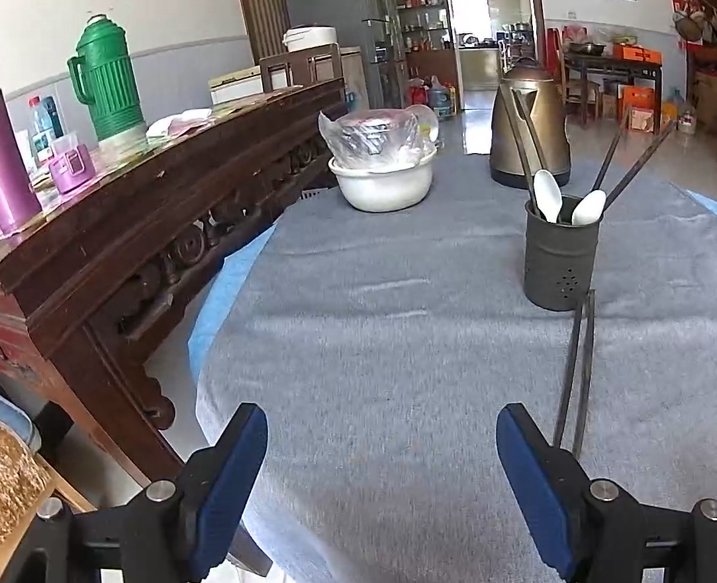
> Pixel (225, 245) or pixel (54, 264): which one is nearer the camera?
pixel (54, 264)
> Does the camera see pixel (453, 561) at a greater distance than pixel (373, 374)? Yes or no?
no
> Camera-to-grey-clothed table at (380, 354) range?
around 38.5 centimetres
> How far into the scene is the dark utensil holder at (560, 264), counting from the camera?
around 35.8 centimetres
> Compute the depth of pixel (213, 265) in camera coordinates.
around 58.9 centimetres
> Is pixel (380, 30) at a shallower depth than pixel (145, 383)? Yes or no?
no
